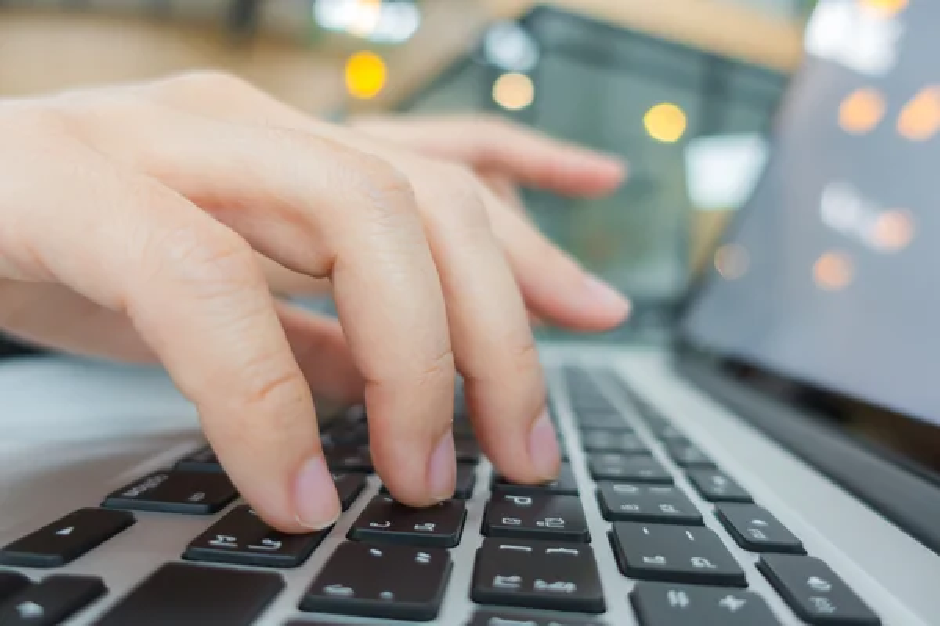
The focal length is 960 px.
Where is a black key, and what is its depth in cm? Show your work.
Pixel: (253, 542)
Endpoints: (193, 540), (317, 545)
Span in the image = √((317 - 193)² + (545 - 540)²) = 124 px
Physical span ≈ 1.5 cm
Distance from the camera = focal length × physical span / span in the image = 960 × 1.5 / 124 = 11.6 cm
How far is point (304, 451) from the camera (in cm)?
12.5
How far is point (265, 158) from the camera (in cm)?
13.9
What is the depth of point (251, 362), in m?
0.12
